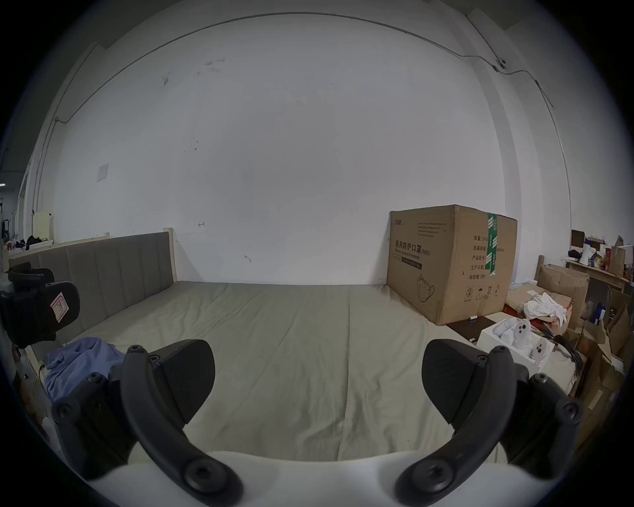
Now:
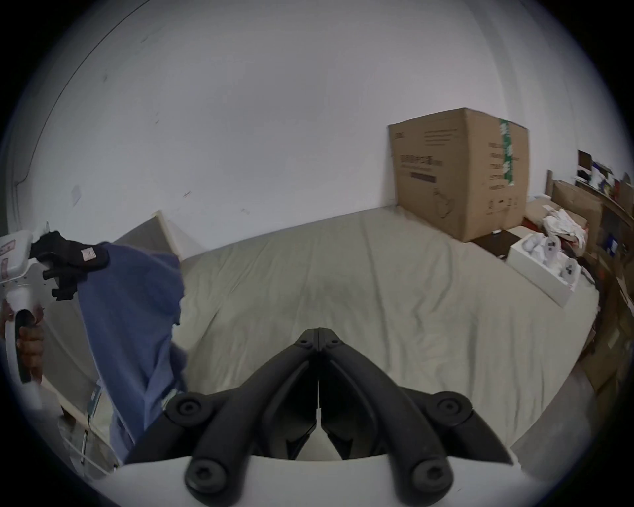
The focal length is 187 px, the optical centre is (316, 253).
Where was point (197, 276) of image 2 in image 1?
[188, 300]
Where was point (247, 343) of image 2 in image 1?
[220, 371]
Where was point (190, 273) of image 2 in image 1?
[182, 295]
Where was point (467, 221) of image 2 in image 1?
[444, 308]
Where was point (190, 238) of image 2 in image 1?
[191, 264]
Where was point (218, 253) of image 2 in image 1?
[212, 287]
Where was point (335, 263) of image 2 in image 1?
[316, 326]
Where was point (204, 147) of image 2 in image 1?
[230, 189]
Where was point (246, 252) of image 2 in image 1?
[238, 295]
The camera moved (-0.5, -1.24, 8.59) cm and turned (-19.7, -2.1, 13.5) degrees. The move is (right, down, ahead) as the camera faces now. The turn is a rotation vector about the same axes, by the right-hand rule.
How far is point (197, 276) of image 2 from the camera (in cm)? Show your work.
Same point in image 1: (188, 300)
Lens distortion: too large to triangulate
Depth by eye ≈ 80.6 cm
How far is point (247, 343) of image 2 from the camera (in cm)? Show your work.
Same point in image 1: (220, 371)
Lens distortion: too large to triangulate
Depth by eye ≈ 41.5 cm
